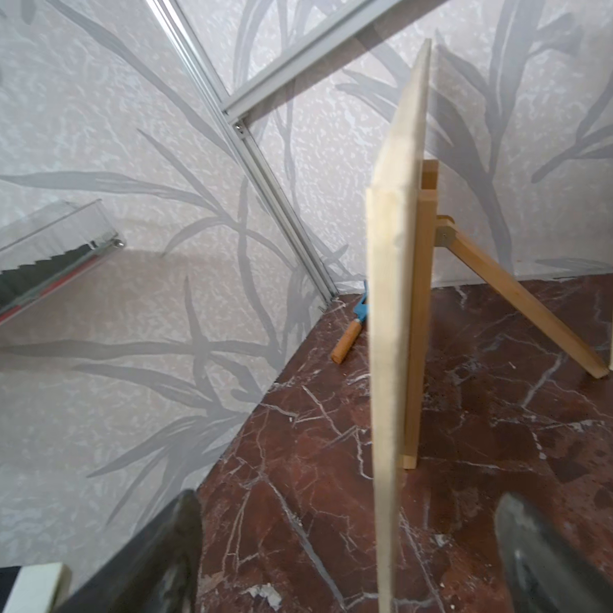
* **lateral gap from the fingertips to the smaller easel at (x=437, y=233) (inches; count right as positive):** 3
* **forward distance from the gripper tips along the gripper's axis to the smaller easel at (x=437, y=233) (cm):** 20
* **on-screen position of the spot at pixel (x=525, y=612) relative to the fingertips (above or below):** below
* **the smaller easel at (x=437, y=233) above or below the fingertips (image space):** above
